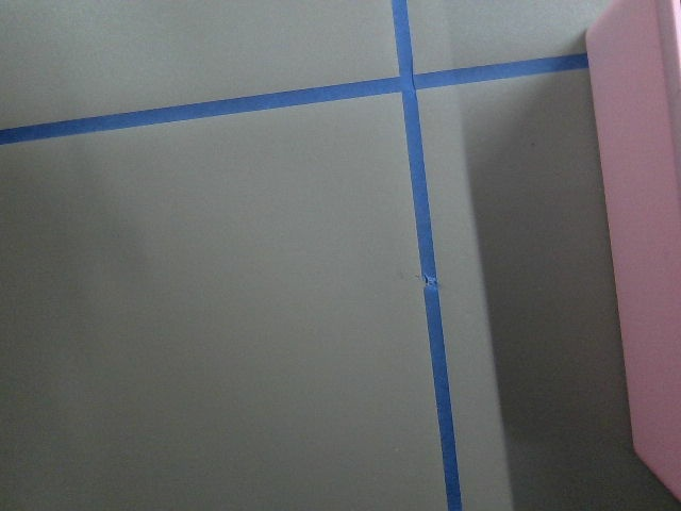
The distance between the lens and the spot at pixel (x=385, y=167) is 0.334 m.
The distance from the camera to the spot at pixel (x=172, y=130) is 0.335 m.
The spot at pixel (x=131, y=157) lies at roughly 0.337 m from the camera.
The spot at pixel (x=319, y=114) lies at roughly 0.332 m from the camera.
